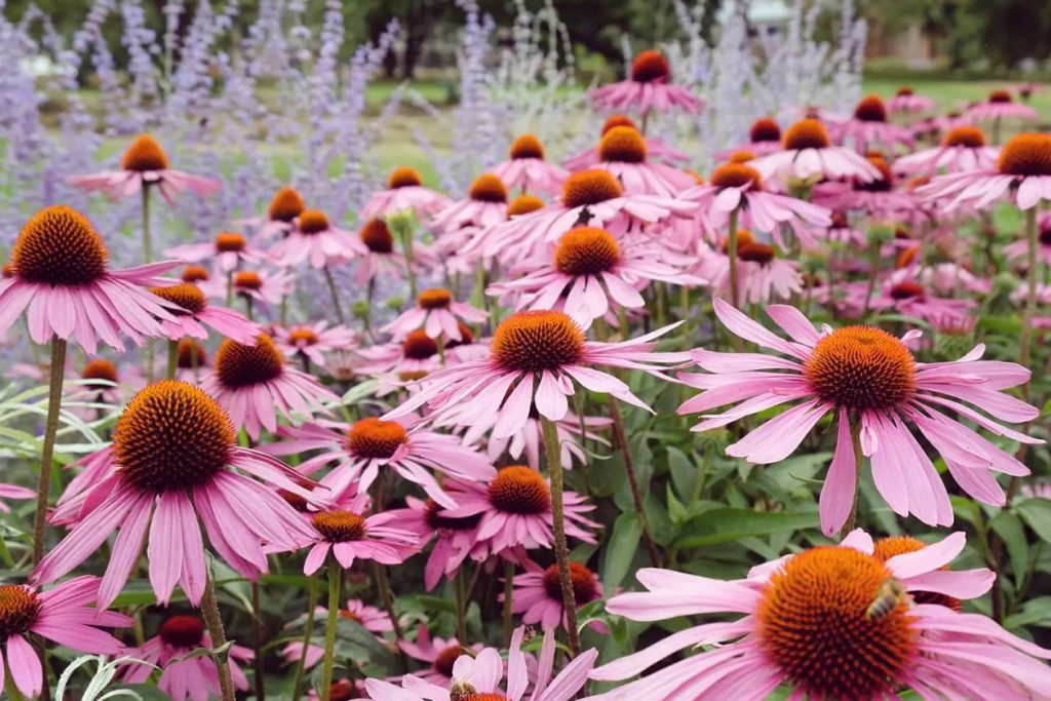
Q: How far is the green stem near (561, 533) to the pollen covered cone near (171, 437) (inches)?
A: 5
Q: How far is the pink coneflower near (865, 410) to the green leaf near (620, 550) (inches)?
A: 6
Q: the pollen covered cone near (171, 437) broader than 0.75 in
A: Yes.
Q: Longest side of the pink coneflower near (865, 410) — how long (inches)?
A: 4
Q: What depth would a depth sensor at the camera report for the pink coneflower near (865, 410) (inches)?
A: 17
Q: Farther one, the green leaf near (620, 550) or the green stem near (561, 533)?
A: green leaf
